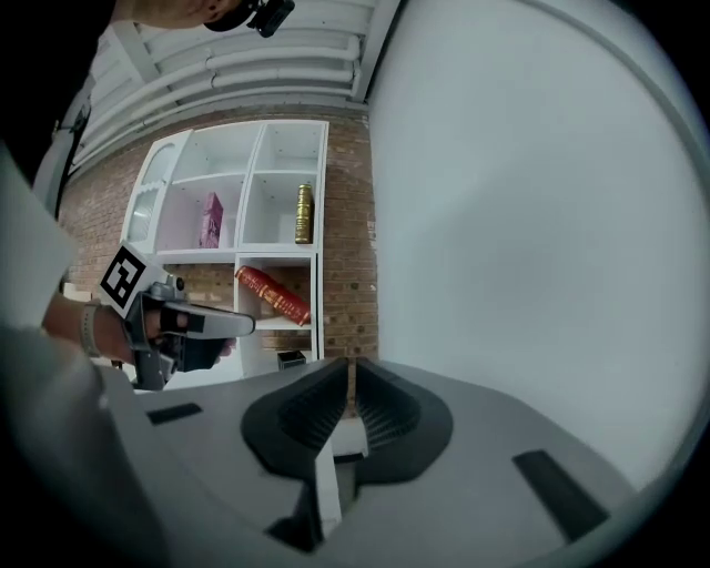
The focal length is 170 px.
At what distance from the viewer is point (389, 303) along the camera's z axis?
2.478 feet

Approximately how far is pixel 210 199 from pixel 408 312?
88.5 centimetres

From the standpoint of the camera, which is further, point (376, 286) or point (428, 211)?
point (376, 286)

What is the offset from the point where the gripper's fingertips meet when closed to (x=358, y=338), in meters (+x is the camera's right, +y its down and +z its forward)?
(0.030, 0.269, 0.783)

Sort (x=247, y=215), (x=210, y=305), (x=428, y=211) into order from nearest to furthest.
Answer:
(x=428, y=211), (x=247, y=215), (x=210, y=305)

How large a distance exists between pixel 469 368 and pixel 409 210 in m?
0.523

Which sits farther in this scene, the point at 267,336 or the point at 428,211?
the point at 267,336

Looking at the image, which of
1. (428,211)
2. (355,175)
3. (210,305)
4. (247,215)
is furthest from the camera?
(355,175)

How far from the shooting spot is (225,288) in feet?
2.461

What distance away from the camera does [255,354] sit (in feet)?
2.014

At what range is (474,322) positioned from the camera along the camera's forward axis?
0.310 m

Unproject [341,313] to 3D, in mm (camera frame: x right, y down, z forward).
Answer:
(-71, 176, 875)

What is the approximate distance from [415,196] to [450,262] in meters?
0.281

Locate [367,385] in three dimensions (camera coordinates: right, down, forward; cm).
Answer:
(0.8, 6.5, 9.3)

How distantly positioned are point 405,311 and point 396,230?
1.093 ft

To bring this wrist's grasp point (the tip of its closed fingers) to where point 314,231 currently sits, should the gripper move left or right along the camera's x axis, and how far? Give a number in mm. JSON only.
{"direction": "left", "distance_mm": 133}

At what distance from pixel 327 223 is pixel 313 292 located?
48.2 cm

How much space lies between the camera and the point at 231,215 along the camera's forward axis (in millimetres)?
708

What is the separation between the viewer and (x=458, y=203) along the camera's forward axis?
0.343 metres

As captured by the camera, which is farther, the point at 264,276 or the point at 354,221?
the point at 354,221

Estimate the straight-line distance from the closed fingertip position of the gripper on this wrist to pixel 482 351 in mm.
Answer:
336

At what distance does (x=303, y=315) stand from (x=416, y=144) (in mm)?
699

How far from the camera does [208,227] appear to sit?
0.500 m

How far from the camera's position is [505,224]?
0.770 ft

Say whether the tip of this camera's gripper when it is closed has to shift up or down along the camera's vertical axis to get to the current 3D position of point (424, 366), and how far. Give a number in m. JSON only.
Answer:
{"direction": "down", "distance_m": 0.222}

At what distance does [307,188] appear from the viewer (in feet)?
1.803

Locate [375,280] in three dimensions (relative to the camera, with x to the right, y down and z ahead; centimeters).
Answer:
(11.6, -0.1, 92.4)
